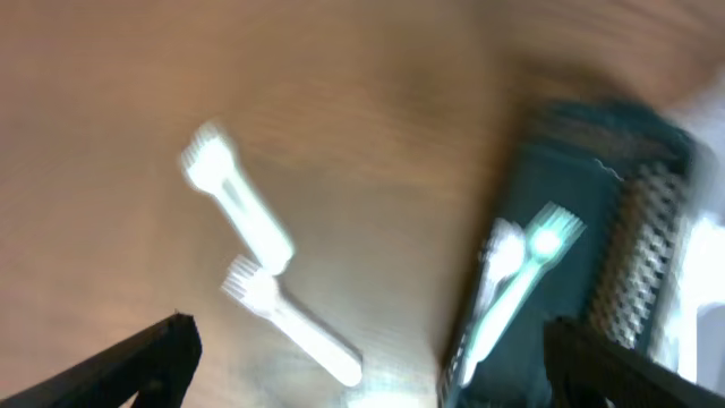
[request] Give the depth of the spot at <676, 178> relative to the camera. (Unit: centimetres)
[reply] Approx. 29.0 centimetres
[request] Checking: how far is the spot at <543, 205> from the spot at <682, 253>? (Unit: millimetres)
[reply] Approx. 116 millimetres
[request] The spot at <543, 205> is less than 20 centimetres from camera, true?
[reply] Nope
